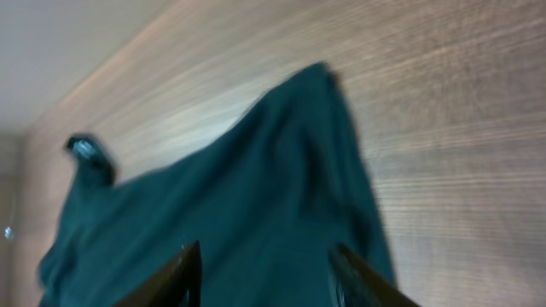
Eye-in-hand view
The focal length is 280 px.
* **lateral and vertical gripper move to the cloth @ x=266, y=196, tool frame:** left: 0.1 inches, down: 2.0 inches
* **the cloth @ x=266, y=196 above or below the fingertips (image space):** above
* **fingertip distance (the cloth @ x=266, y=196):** 4.9 inches
